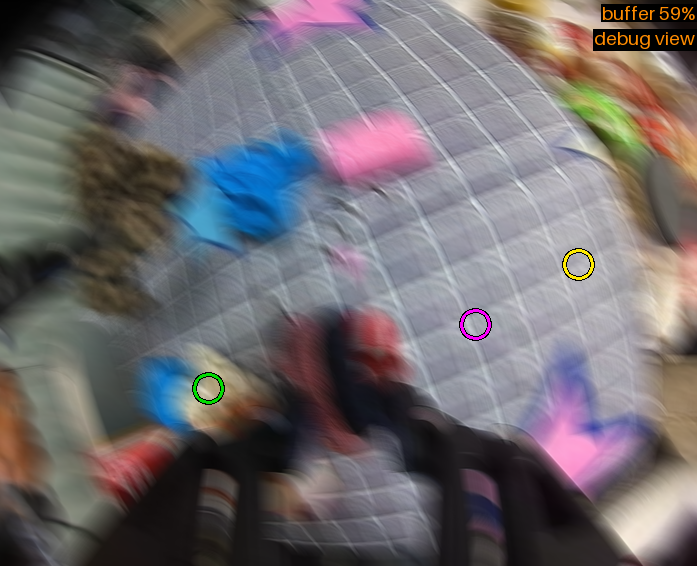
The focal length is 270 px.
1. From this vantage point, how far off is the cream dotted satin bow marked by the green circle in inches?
7.0 inches
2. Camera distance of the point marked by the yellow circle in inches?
5.9 inches
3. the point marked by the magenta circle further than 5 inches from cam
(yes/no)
yes
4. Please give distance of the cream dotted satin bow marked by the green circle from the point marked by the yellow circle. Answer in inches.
11.9 inches
